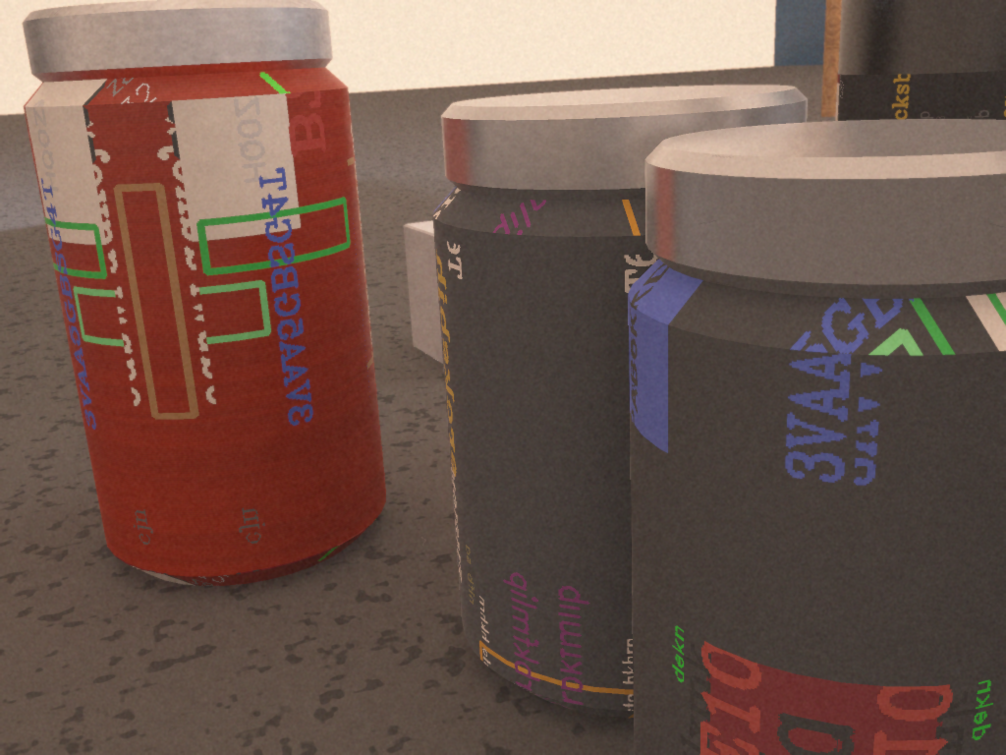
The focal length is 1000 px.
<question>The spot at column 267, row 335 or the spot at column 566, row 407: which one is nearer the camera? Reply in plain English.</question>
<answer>For the spot at column 267, row 335 versus the spot at column 566, row 407, closer to the camera is the spot at column 566, row 407.</answer>
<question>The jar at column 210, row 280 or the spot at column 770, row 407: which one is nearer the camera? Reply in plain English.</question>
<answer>For the jar at column 210, row 280 versus the spot at column 770, row 407, closer to the camera is the spot at column 770, row 407.</answer>
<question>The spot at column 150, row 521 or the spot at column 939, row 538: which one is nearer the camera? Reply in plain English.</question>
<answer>For the spot at column 150, row 521 versus the spot at column 939, row 538, closer to the camera is the spot at column 939, row 538.</answer>
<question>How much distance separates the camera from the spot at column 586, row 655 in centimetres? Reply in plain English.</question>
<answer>From the viewpoint of this photo, the spot at column 586, row 655 is 18.3 centimeters away.</answer>
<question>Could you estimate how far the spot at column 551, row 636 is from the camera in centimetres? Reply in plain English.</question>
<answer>Looking through the camera, the spot at column 551, row 636 is about 18.5 centimeters away.</answer>
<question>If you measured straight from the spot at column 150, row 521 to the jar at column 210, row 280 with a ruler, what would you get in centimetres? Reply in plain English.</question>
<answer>The real-world distance between the spot at column 150, row 521 and the jar at column 210, row 280 is approximately 6.2 centimeters.</answer>
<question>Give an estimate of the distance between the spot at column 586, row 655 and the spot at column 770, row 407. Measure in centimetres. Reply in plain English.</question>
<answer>The spot at column 586, row 655 and the spot at column 770, row 407 sit about 8.7 centimeters from each other.</answer>
